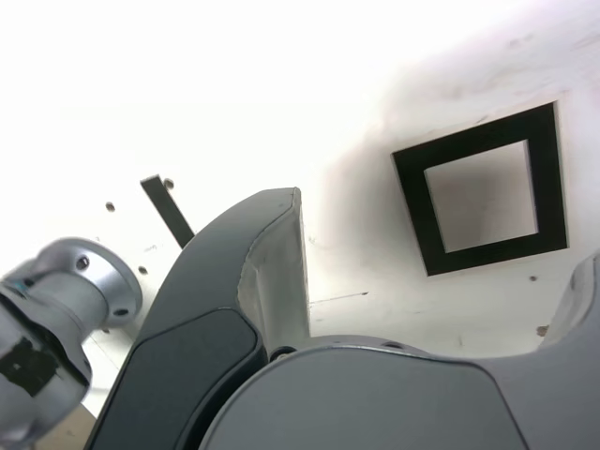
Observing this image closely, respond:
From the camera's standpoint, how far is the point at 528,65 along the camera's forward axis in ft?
0.67

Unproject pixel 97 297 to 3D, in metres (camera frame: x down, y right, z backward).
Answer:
(0.065, -0.180, -0.326)

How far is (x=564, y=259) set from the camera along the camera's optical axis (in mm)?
259

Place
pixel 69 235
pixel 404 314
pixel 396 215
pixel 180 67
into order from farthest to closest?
pixel 69 235 → pixel 404 314 → pixel 396 215 → pixel 180 67

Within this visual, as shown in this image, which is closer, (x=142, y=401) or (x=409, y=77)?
(x=142, y=401)

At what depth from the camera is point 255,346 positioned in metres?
0.07

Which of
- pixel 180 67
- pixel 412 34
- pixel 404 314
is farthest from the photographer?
pixel 404 314

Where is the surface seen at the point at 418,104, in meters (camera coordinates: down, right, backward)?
(-0.075, 0.075, -0.225)

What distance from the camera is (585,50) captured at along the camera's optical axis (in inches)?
7.75

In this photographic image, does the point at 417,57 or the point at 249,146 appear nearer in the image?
the point at 417,57

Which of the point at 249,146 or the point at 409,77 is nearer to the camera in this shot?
the point at 409,77

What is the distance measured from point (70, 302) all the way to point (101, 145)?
13.5 centimetres

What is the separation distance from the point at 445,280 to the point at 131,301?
0.28 m

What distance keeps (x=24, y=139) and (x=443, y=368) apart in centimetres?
34.8

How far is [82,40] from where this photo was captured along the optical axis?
0.24m

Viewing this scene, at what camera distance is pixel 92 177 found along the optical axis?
0.30 metres

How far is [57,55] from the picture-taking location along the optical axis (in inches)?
9.88

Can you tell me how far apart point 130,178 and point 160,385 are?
10.28 inches

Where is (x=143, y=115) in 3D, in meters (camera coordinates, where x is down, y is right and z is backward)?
(-0.079, -0.110, -0.262)

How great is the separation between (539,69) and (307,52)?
0.13 m

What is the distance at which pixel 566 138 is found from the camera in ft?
0.72

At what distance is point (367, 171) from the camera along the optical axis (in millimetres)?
253

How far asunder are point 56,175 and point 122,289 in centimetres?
11.3
